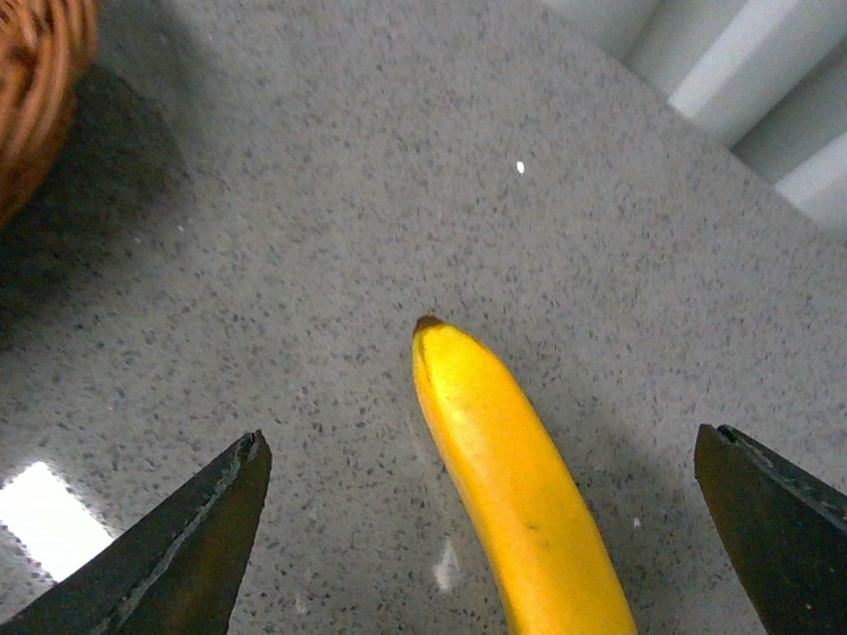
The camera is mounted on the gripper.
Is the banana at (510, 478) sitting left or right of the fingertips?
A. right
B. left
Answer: A.
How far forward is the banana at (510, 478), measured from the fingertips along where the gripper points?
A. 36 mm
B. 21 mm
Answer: A.
